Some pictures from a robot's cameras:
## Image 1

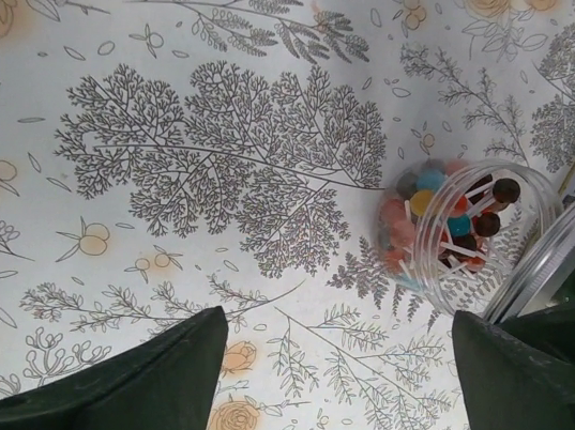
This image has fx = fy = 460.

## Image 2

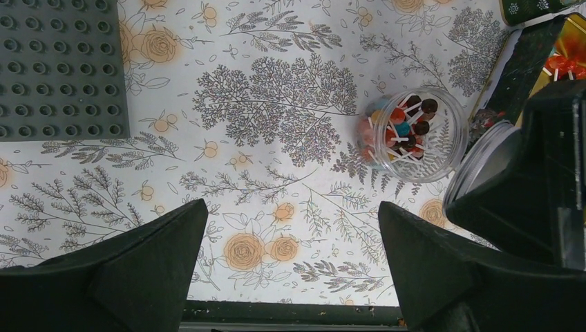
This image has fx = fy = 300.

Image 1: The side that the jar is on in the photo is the right.
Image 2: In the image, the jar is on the right.
